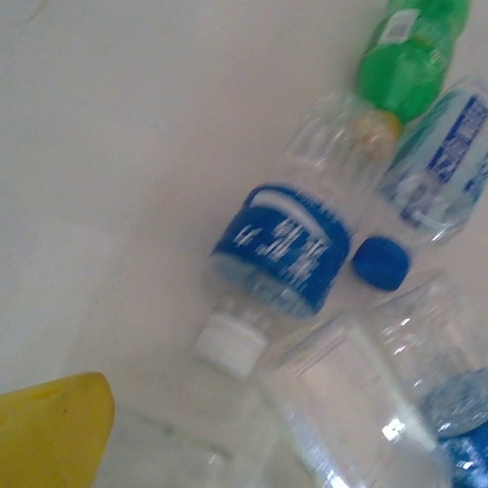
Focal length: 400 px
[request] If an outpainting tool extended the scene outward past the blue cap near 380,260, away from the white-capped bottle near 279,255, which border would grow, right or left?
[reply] right
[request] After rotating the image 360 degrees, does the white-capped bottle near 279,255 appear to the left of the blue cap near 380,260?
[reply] yes
